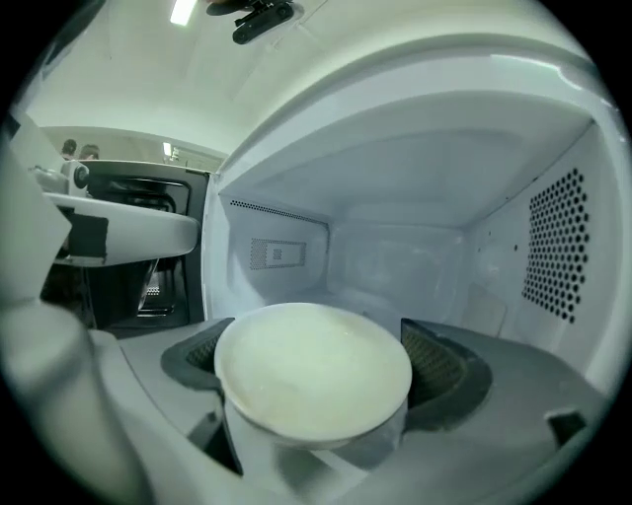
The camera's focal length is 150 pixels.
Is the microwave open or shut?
Open
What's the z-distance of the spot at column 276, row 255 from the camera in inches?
10.8 inches
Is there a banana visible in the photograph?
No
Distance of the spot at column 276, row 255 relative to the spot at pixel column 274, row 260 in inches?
0.4 inches
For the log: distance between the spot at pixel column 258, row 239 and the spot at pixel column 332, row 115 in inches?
8.6 inches
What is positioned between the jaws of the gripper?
A round, whitish bowl or dish
